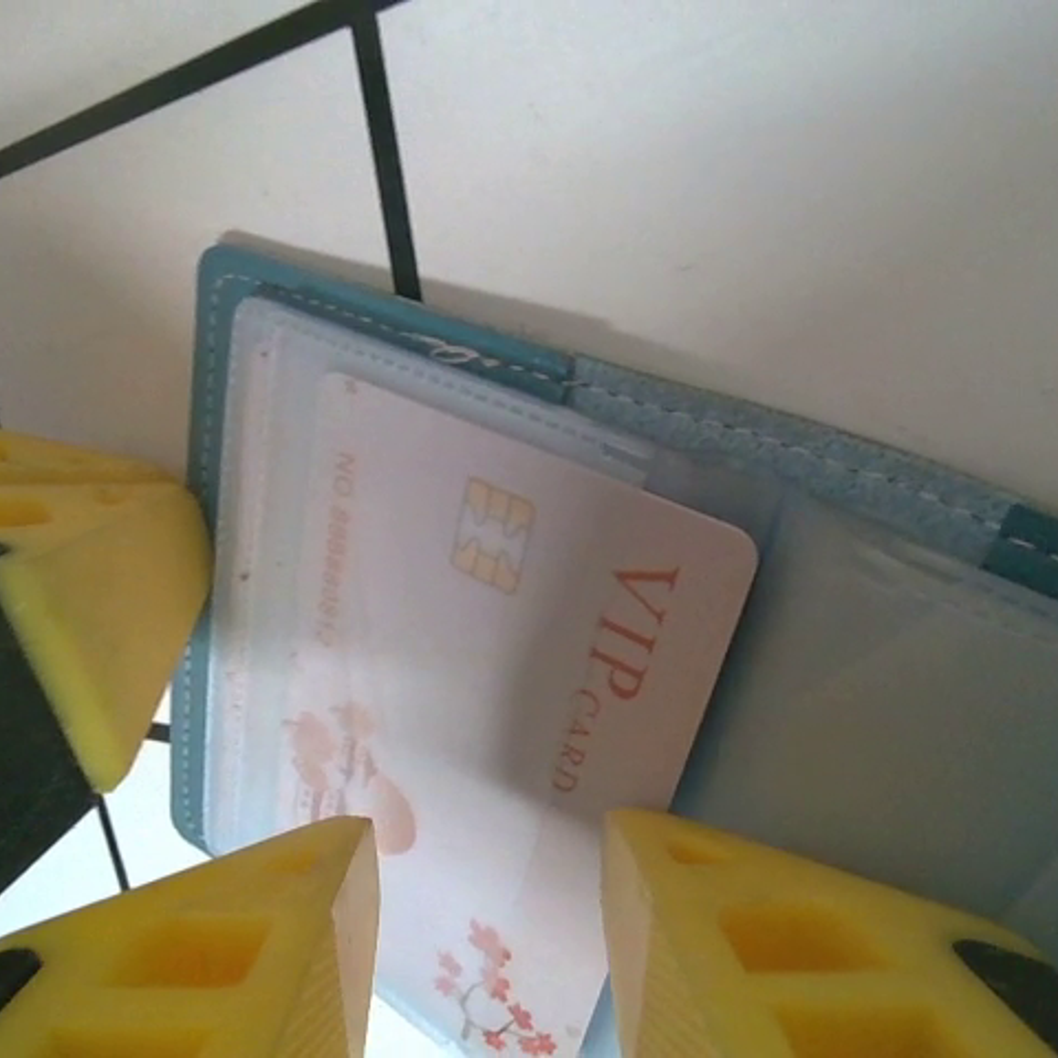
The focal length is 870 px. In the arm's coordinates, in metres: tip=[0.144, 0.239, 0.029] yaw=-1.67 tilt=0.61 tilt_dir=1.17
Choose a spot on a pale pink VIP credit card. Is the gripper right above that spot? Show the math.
Pale pink VIP credit card: pixel (525, 640)
Where the gripper would land: (540, 807)
Gap right in the image: about -0.004 m
Gap up in the image: about 0.020 m
Image right, in the arm's axes = (cos(yaw), sin(yaw)) = (cos(-1.67), sin(-1.67)) = (-0.099, -0.995)
Image up, in the arm's axes = (-sin(yaw), cos(yaw)) = (0.995, -0.099)
Move = gap right * image right + gap up * image up = -0.004 * (-0.099, -0.995) + 0.020 * (0.995, -0.099) = (0.020, 0.002) m
Goal = tip + move = (0.144, 0.239) + (0.020, 0.002) = (0.164, 0.241) m
Distance to move = sqrt(0.020^2 + 0.002^2) = 0.02010 m
Lined up (within 0.02 m)? 0.02010 >= 0.02, so no
